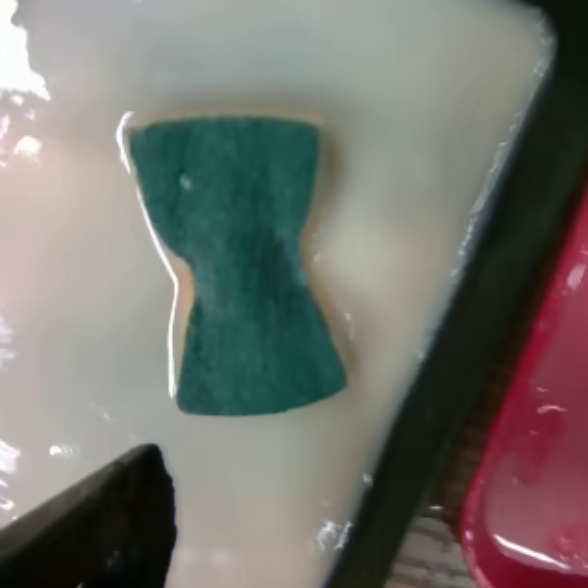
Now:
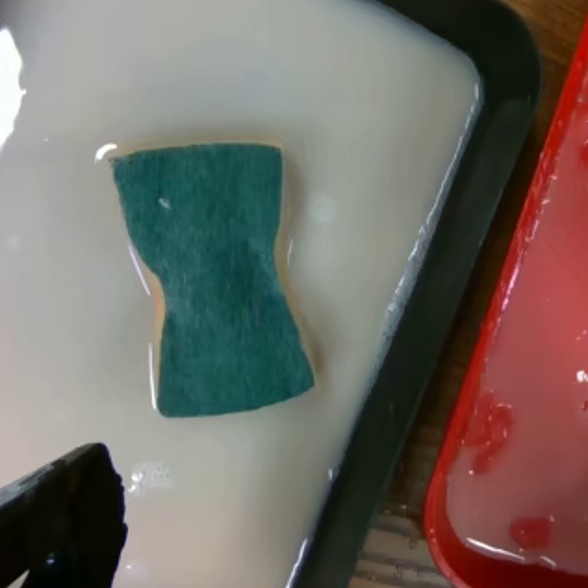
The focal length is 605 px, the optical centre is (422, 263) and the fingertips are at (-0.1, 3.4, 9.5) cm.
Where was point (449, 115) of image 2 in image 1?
[512, 85]
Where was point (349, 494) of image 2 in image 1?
[385, 500]
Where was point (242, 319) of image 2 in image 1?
[267, 314]
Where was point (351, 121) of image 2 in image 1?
[402, 91]
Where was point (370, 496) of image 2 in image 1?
[407, 502]
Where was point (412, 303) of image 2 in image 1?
[460, 298]
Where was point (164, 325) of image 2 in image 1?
[190, 312]
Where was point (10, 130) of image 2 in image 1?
[18, 93]
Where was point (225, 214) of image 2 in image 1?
[251, 198]
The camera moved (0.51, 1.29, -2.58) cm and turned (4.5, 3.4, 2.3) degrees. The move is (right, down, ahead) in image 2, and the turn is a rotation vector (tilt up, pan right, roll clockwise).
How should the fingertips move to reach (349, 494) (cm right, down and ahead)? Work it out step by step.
Same point in image 1: (385, 500)
Lens distortion: small
With the camera's turn undone = (385, 500) rotated by (-4.5, -3.4, -2.3) degrees = (358, 560)
Parallax in y = 560 − 494 = 66 px
Pixels from centre = 560 − 263 = 297 px
Depth = (focal length × move down − pixels from centre × move ahead) / parallax = (605 × 1.29 − 297 × (-2.58)) / 66 = (780.45 − (-766.26)) / 66 = 1546.71 / 66 = 23.4 cm
Right of the camera = (x − centre x) × depth / focal length = (349 − 422) × 23.4 / 605 = -2.8 cm
Down from the camera = (y − centre y) × depth / focal length = (494 − 263) × 23.4 / 605 = 8.9 cm
Offset = (right, down, depth) − fingertips = (-2.8, 8.9, 23.4) − (-0.1, 3.4, 9.5) = (-2.7, 5.5, 13.9) cm
If I closed now, would that point be between the fingertips? no
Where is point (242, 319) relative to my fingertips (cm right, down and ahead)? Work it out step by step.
Same point in image 1: (267, 314)
Lens distortion: small
With the camera's turn undone = (267, 314) rotated by (-4.5, -3.4, -2.3) degrees = (229, 371)
Parallax in y = 371 − 319 = 52 px
Pixels from centre = 371 − 263 = 108 px
Depth = (focal length × move down − pixels from centre × move ahead) / parallax = (605 × 1.29 − 108 × (-2.58)) / 52 = (780.45 − (-278.64)) / 52 = 1059.09 / 52 = 20.4 cm
Right of the camera = (x − centre x) × depth / focal length = (242 − 422) × 20.4 / 605 = -6.1 cm
Down from the camera = (y − centre y) × depth / focal length = (319 − 263) × 20.4 / 605 = 1.9 cm
Offset = (right, down, depth) − fingertips = (-6.1, 1.9, 20.4) − (-0.1, 3.4, 9.5) = (-6.0, -1.5, 10.9) cm
If I closed now, would that point be between the fingertips? no
